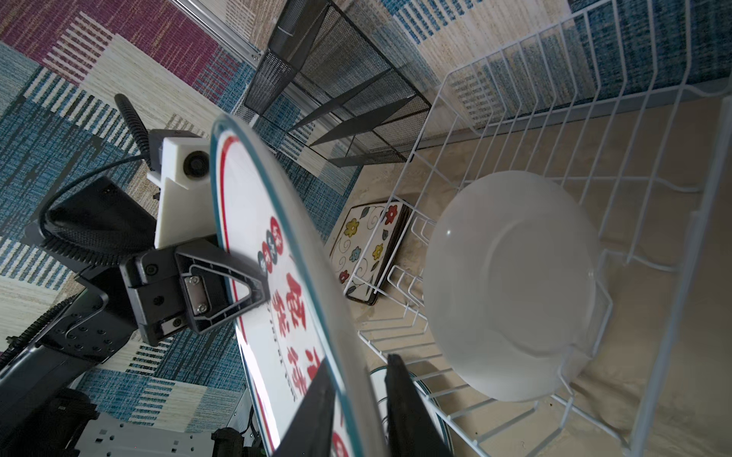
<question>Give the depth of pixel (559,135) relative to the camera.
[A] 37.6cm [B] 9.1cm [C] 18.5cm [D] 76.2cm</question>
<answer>A</answer>
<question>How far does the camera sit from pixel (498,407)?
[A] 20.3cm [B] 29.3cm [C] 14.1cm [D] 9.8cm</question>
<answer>B</answer>
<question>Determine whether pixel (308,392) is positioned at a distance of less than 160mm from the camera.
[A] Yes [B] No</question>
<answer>A</answer>
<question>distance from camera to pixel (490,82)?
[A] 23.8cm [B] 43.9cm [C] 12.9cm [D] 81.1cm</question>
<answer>B</answer>
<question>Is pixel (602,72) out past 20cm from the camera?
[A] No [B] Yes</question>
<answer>B</answer>
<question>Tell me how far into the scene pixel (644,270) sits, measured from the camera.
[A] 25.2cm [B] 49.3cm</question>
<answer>A</answer>
